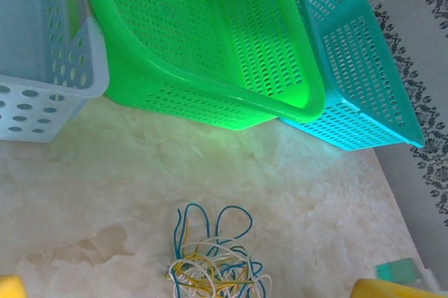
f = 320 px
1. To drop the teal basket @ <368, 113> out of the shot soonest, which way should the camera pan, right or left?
left
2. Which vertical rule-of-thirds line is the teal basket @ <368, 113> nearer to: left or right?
right
